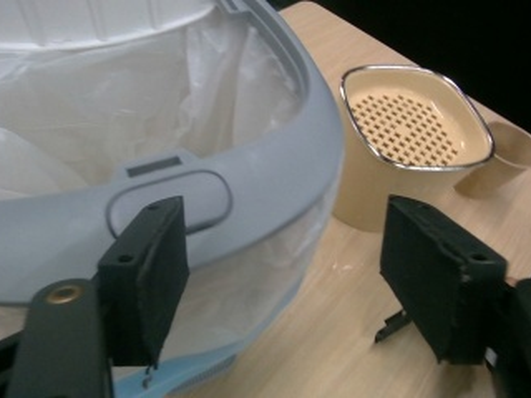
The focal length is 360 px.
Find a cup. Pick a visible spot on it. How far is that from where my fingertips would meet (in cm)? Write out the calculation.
Where the fingertips would meet: at (281, 223), depth ≈ 11.4 cm
Cup: at (515, 158), depth ≈ 44.2 cm
Forward = object depth - fingertip depth = 44.2 - 11.4 = 32.8 cm
Right of the fingertips ≈ 31.7 cm
Down from the fingertips ≈ -5.8 cm
Distance = sqrt(forward^2 + right^2 + down^2) = sqrt(32.8^2 + 31.7^2 + (-5.8)^2) = 46.0 cm
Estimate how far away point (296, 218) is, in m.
0.135
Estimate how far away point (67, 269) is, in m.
0.110
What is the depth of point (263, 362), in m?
0.333
